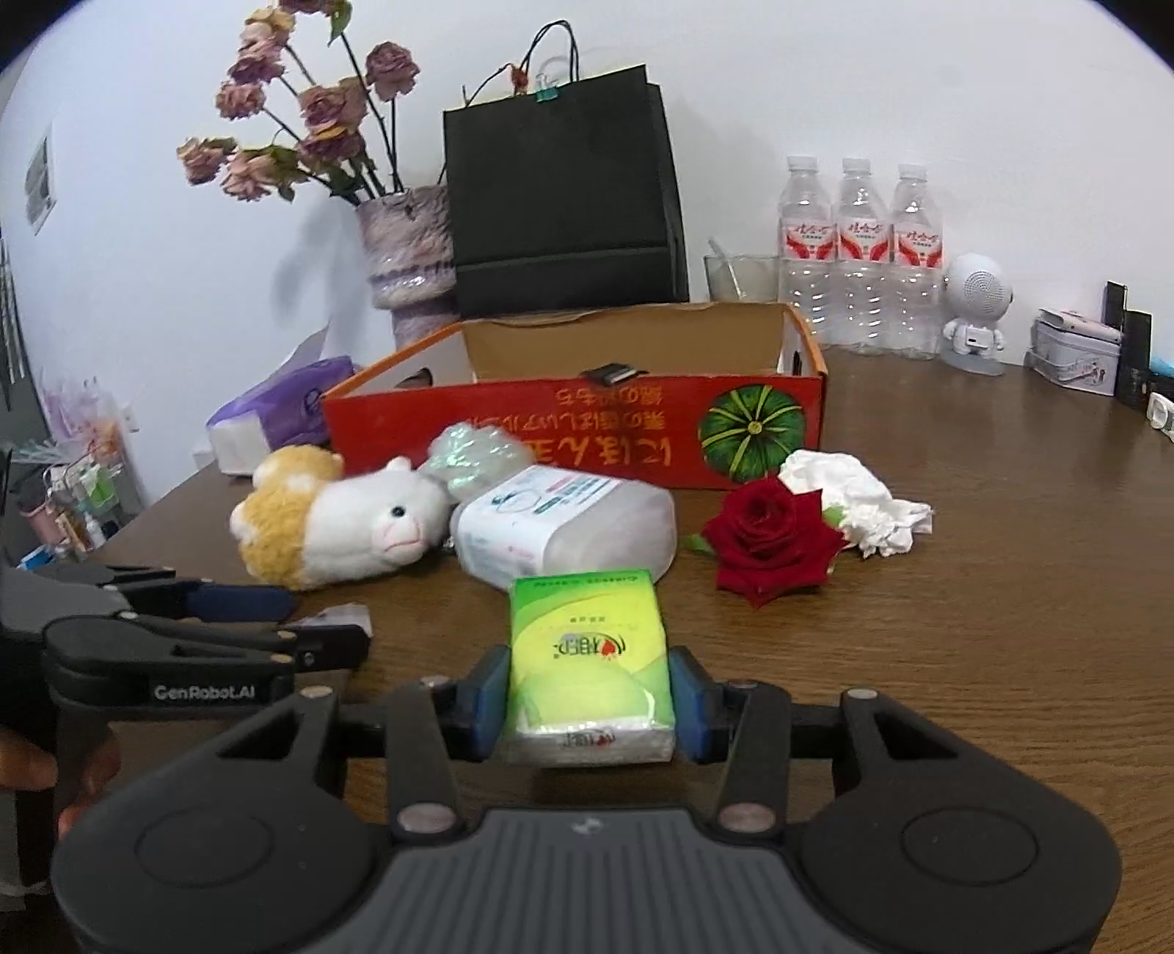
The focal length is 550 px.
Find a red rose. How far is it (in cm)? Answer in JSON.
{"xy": [772, 541], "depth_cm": 21.1}
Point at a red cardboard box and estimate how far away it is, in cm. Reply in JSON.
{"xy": [731, 392], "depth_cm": 27.0}
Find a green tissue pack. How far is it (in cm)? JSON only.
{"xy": [588, 664], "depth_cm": 13.8}
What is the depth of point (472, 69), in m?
0.510
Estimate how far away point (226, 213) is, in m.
0.736
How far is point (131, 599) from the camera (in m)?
0.167
